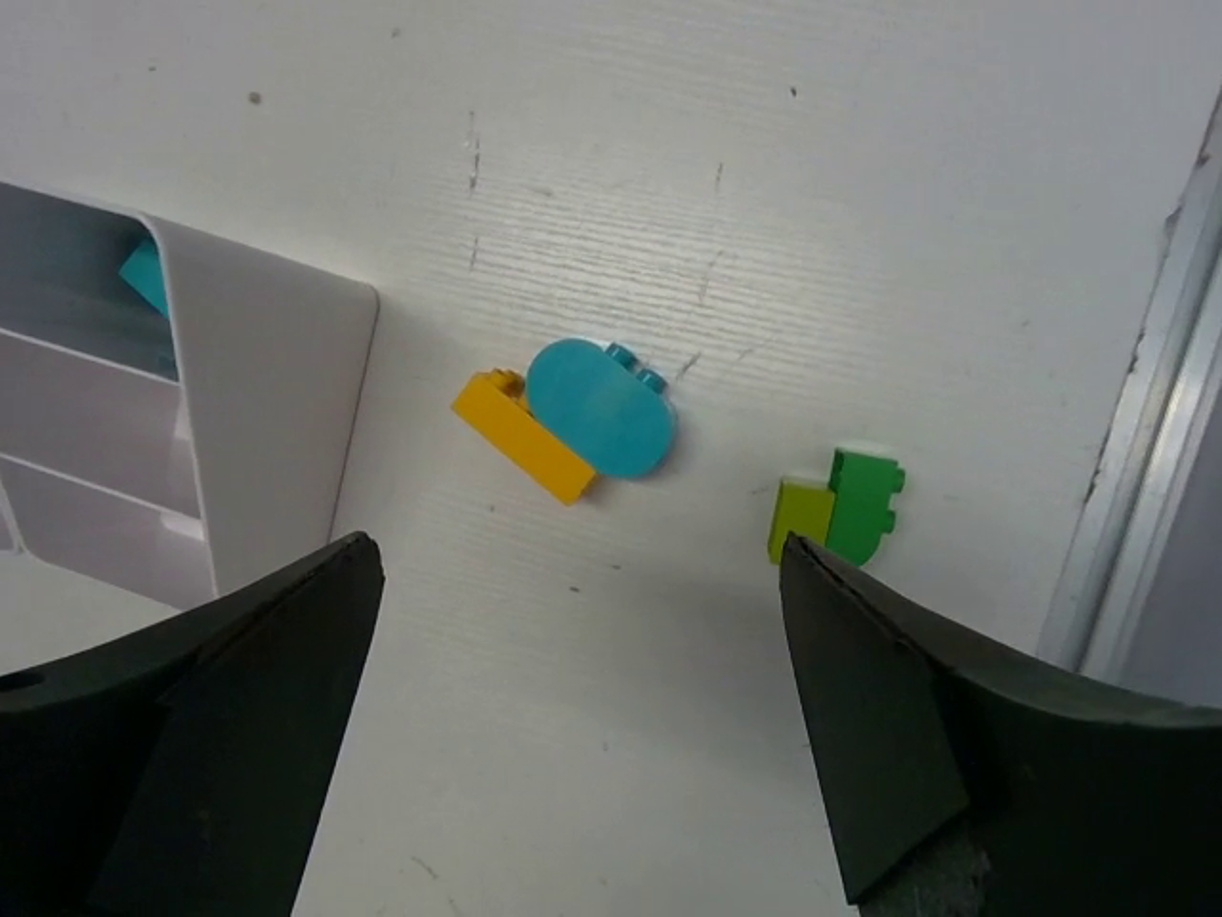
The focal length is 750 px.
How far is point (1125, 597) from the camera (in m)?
0.297
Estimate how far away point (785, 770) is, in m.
0.326
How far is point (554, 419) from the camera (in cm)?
29.7
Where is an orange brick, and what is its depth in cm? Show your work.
Pixel: (520, 436)
Opposite edges: (469, 379), (591, 484)
Span in the image = sqrt((591 - 469)^2 + (484 - 379)^2) = 161 px
Actual span: about 6.5 cm
Distance from the camera = focal length * actual span / span in the image = 750 * 6.5 / 161 = 30.3 cm
